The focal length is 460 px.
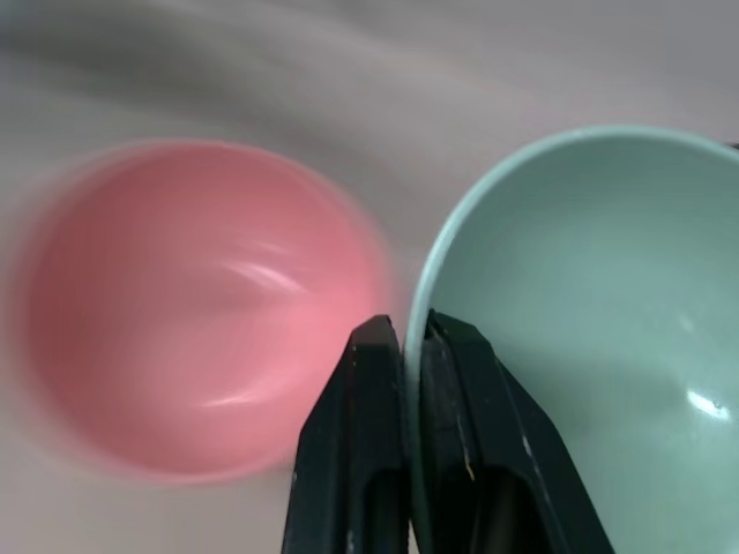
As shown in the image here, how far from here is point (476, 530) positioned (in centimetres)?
6.3

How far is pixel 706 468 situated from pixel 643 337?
1.57 inches

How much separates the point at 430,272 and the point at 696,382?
96 millimetres

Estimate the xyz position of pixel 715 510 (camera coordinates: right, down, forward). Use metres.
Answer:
(0.096, 0.064, 0.124)

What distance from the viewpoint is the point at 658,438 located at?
127mm

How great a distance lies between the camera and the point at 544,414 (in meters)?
0.07

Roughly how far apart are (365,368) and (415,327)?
0.02 meters

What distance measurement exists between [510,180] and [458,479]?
5.8 centimetres

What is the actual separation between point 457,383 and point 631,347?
0.08 metres

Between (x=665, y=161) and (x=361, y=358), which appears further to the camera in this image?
(x=665, y=161)

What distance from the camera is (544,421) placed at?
66 millimetres

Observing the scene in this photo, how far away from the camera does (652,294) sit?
0.12 metres

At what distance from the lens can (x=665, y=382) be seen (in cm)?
12.7

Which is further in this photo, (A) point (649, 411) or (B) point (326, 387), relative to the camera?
(A) point (649, 411)

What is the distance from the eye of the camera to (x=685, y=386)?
0.418ft

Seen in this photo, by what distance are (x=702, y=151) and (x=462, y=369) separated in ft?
0.27

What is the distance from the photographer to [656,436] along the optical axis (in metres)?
0.13

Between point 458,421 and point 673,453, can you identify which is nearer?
point 458,421

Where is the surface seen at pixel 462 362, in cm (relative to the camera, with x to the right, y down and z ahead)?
(1.5, 1.4, 7.2)

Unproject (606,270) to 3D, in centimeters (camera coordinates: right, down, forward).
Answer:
(6.5, -0.2, 12.1)

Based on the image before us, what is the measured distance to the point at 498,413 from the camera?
2.54 inches
